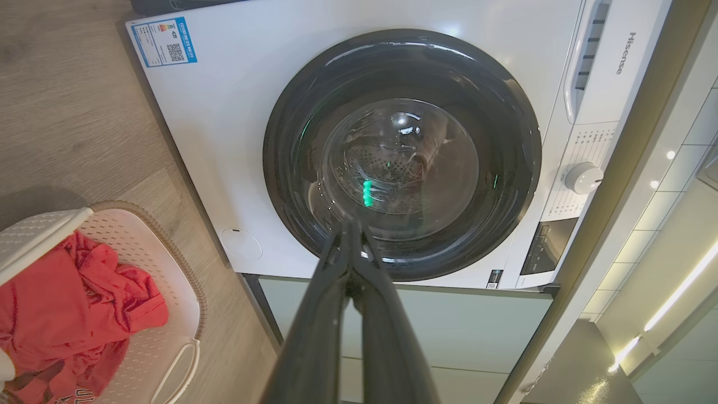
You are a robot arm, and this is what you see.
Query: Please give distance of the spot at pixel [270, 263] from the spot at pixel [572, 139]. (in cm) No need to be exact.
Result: 69
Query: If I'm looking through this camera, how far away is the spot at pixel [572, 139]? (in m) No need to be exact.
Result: 0.42
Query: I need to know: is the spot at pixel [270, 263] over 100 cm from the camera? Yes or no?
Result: No
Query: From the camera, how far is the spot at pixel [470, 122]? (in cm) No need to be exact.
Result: 42
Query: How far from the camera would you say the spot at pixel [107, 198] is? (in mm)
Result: 452
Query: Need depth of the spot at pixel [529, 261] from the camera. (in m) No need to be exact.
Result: 0.58
